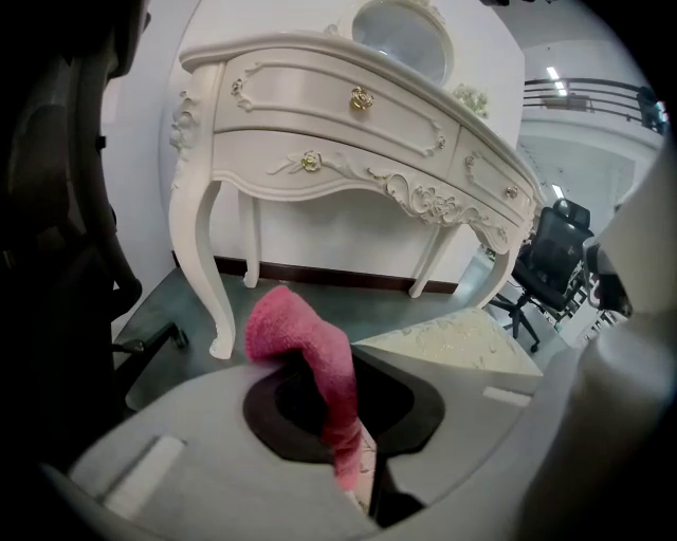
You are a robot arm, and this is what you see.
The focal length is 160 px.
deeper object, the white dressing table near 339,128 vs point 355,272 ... point 355,272
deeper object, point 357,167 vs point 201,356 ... point 201,356
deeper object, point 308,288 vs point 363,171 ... point 308,288
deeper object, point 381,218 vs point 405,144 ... point 381,218
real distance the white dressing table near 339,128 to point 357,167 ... 0.06 metres
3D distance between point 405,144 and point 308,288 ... 0.77 metres
